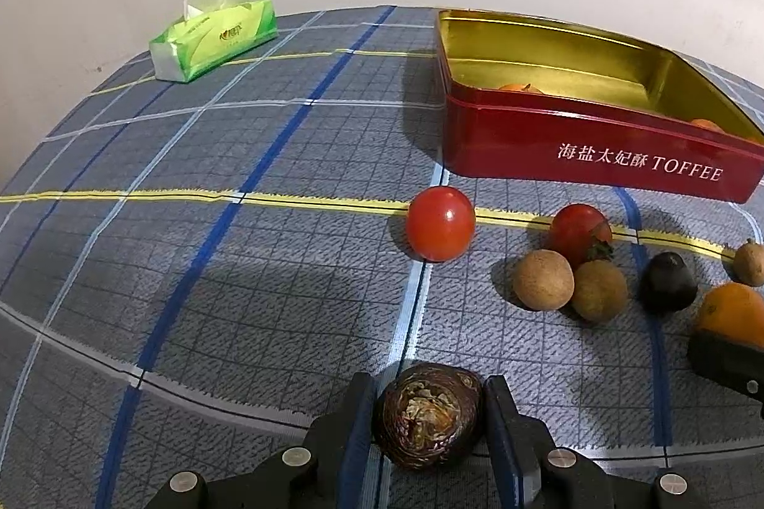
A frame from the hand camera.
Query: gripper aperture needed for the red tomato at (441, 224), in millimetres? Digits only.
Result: 28
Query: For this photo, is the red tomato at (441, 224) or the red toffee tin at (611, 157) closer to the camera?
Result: red tomato
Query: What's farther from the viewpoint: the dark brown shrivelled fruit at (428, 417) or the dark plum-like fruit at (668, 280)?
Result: dark plum-like fruit
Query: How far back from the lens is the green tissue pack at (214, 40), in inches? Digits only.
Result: 11.5
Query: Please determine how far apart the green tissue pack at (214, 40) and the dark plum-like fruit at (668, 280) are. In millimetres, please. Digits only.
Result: 440
